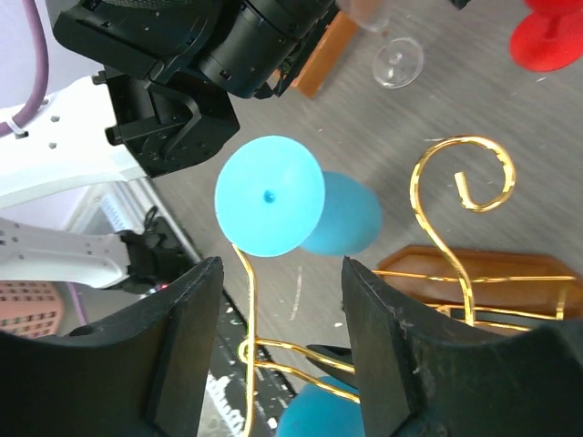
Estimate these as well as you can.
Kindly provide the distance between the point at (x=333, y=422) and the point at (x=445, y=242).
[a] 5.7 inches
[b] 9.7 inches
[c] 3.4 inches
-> [b]
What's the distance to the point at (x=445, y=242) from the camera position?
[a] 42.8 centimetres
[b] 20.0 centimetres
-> [a]
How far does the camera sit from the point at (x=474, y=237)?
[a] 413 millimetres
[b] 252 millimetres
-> [a]
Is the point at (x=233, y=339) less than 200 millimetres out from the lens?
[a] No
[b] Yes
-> [a]
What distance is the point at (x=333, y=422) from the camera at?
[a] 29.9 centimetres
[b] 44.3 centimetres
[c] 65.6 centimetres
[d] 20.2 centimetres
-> [a]
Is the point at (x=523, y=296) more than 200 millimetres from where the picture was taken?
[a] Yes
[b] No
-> [a]
